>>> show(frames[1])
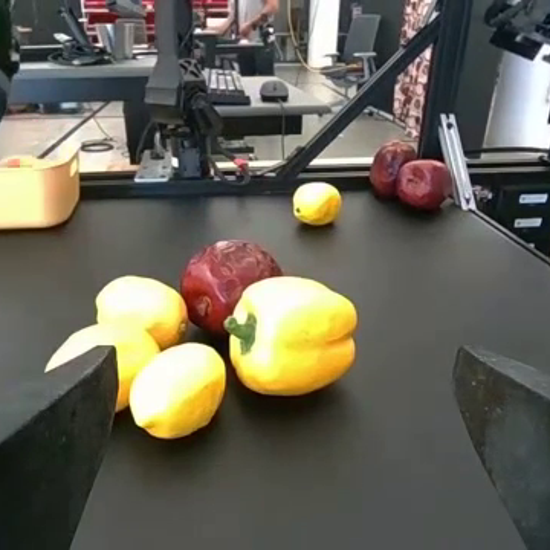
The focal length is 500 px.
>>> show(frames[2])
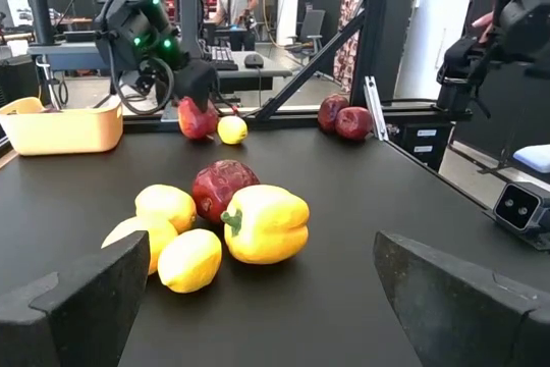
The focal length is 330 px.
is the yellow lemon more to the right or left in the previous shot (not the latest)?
left
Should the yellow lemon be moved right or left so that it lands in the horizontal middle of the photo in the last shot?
right
